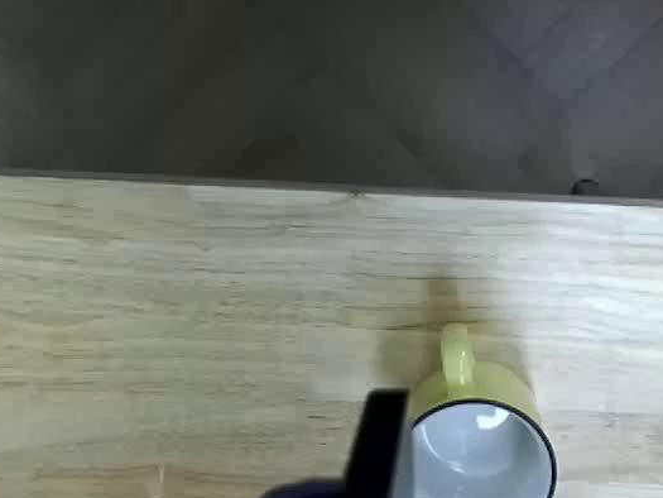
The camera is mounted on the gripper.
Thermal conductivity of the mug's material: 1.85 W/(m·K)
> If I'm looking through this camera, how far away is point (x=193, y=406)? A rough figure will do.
25 inches
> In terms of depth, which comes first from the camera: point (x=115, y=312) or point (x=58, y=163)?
point (x=115, y=312)
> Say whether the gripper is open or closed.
It can't be told for sure, because only part of the gripper is in view.
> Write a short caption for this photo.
A mug near the bottom edge of the view on a light wooden surface, beside a dark part of the gripper.
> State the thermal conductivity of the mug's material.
1.85 W/(m·K)
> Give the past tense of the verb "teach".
Taught
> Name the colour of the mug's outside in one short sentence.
The outside of the mug is pale yellow.
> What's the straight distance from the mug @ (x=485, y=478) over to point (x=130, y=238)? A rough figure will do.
11 inches
